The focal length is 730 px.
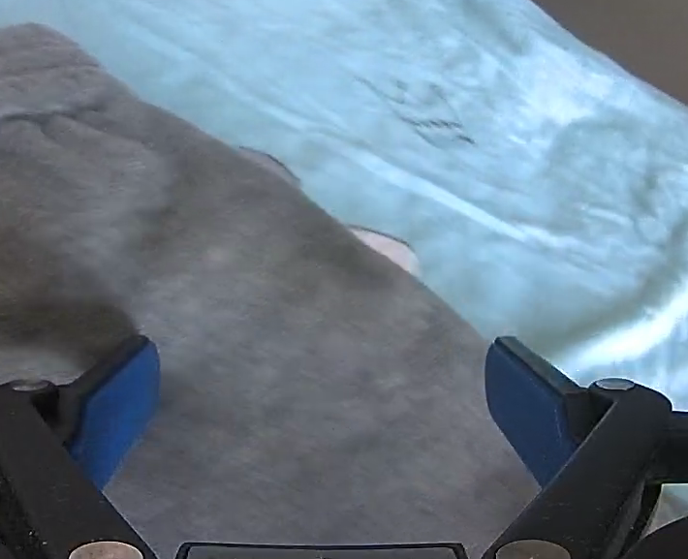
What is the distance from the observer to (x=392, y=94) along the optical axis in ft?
1.15

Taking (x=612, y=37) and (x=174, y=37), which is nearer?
(x=174, y=37)

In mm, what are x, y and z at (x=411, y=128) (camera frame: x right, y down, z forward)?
(31, -69, 330)

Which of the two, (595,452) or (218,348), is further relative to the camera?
(218,348)

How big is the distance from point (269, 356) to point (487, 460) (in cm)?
6.0

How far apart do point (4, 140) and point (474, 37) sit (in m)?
0.33

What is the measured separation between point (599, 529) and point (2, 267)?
125mm

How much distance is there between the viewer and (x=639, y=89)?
43.8 centimetres

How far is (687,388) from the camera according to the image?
25.6 cm

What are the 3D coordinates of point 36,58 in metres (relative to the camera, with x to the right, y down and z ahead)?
(-0.085, -0.059, 0.182)

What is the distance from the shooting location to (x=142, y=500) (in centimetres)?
14.4

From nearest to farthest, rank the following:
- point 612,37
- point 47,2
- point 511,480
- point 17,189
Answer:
point 17,189 < point 511,480 < point 47,2 < point 612,37

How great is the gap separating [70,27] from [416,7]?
0.23m

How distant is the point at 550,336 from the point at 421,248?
0.06 meters

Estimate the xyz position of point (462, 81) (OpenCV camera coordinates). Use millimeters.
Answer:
(66, -107, 384)

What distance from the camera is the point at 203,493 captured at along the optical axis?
0.493 ft

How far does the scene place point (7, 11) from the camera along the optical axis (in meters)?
0.29

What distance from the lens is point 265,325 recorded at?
173 mm

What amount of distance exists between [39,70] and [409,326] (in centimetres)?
12.0

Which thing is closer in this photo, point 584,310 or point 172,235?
point 172,235

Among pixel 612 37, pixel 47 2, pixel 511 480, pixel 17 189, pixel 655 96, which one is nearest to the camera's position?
pixel 17 189

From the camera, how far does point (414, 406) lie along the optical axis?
0.580 feet

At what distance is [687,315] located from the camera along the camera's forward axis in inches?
11.47
